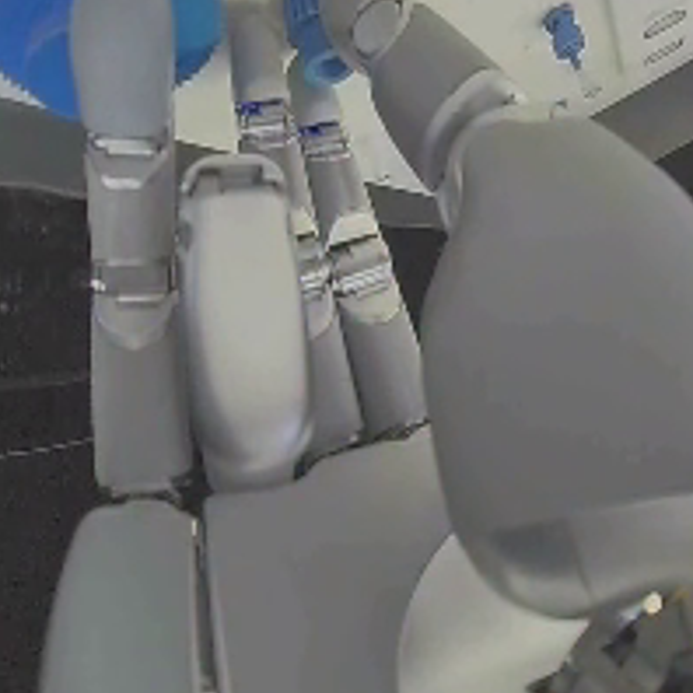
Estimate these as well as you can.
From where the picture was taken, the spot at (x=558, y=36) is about 15.5 cm away.
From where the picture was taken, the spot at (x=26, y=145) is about 15.3 cm away.
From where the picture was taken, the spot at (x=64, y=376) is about 64.0 cm away.
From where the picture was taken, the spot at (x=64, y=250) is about 66.6 cm away.
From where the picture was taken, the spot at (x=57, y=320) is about 64.5 cm away.
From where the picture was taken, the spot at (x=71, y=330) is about 65.7 cm away.
